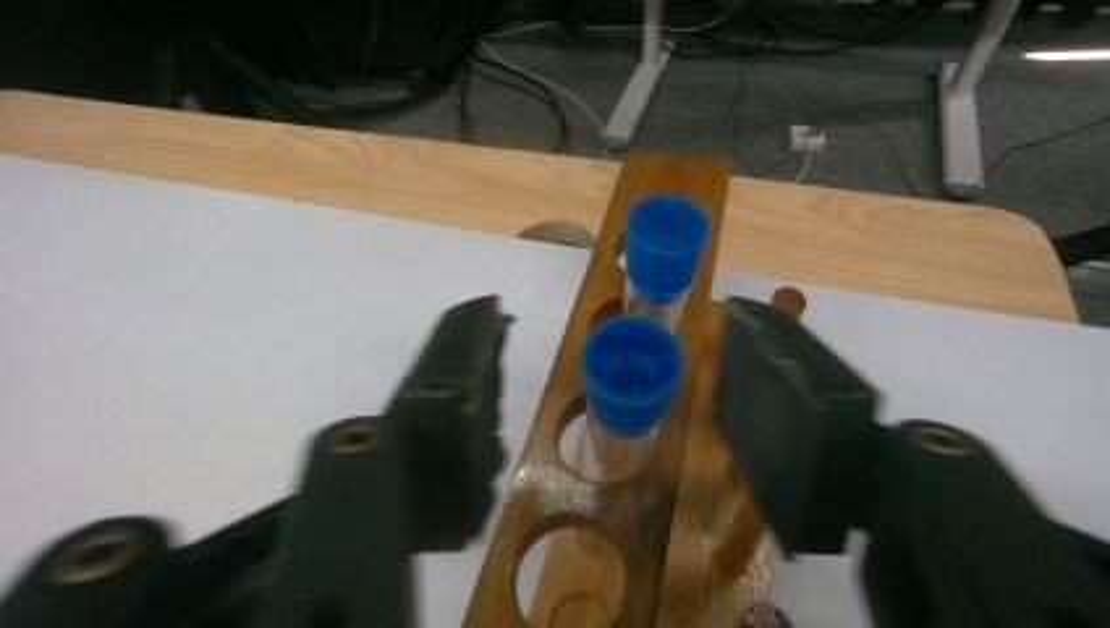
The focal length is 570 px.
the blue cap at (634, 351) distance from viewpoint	9.8 centimeters.
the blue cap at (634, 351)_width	1.5 centimeters.
